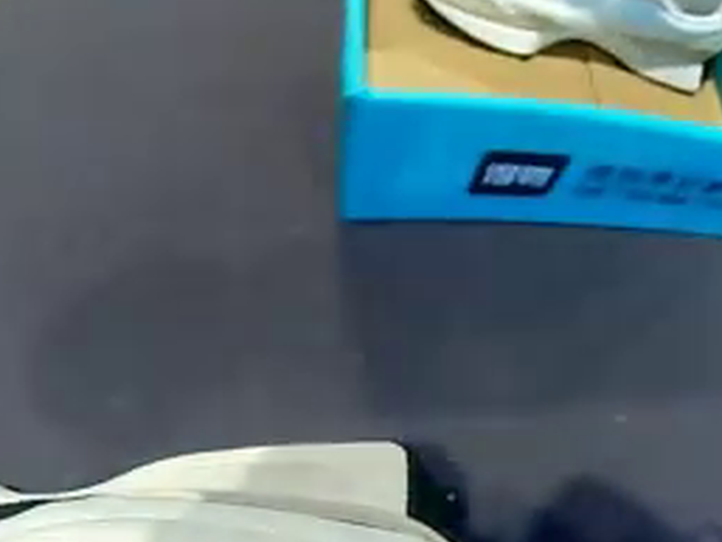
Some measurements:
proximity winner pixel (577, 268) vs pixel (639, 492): pixel (639, 492)
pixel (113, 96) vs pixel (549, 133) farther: pixel (113, 96)
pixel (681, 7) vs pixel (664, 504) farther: pixel (681, 7)
